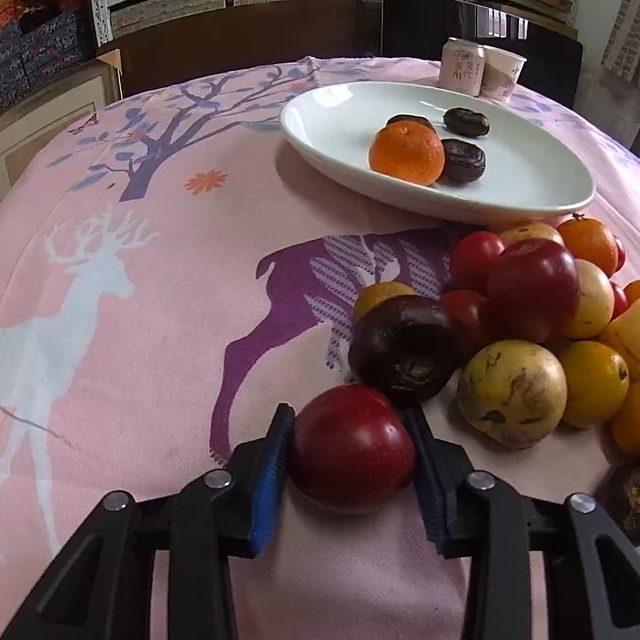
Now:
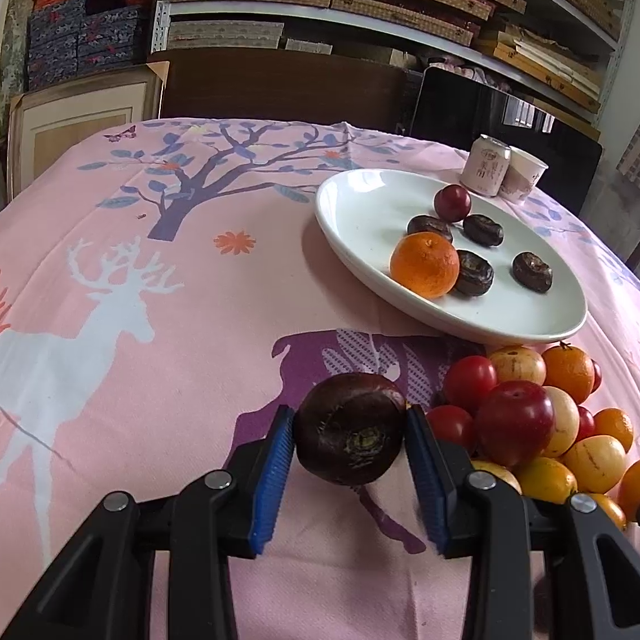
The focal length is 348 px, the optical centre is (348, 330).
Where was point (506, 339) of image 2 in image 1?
[511, 214]
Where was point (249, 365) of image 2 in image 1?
[234, 293]
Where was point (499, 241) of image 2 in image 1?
[486, 129]
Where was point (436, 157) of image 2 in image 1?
[408, 71]
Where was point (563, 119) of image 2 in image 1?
[536, 21]
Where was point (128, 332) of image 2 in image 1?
[108, 292]
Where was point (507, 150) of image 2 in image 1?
[480, 49]
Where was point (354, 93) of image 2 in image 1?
[315, 31]
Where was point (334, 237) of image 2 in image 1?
[306, 148]
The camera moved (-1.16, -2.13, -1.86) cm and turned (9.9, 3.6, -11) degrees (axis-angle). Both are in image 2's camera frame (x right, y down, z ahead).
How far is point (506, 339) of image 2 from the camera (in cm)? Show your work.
Same point in image 1: (511, 214)
Lens distortion: too large to triangulate
Depth ≈ 19.2 cm
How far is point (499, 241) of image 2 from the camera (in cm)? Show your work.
Same point in image 1: (486, 129)
Lens distortion: too large to triangulate
Depth ≈ 32.7 cm
